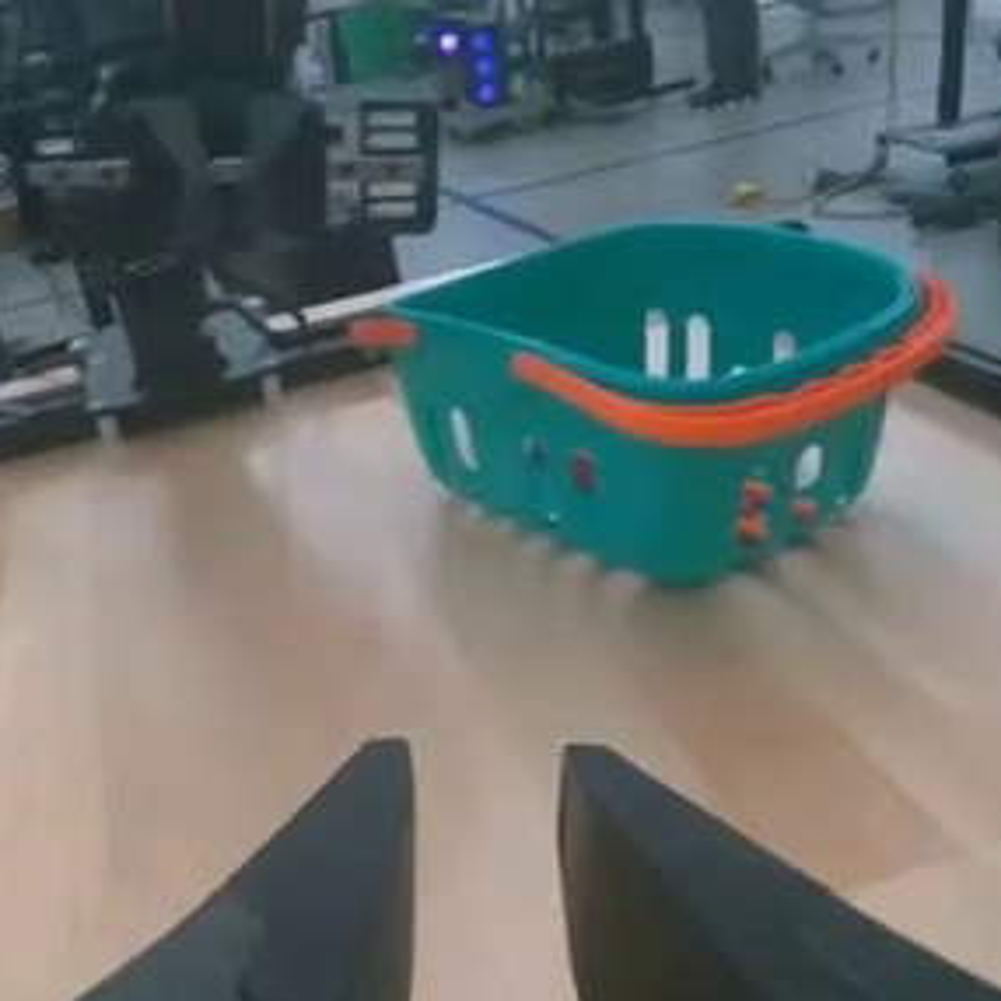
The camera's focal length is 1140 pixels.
Operator: Check whether the teal basket measures more than 12 centimeters from side to side.
Robot: yes
Operator: How far away from the viewer does the teal basket sit, in cm? No need to be exact.
Robot: I'd say 42 centimeters.
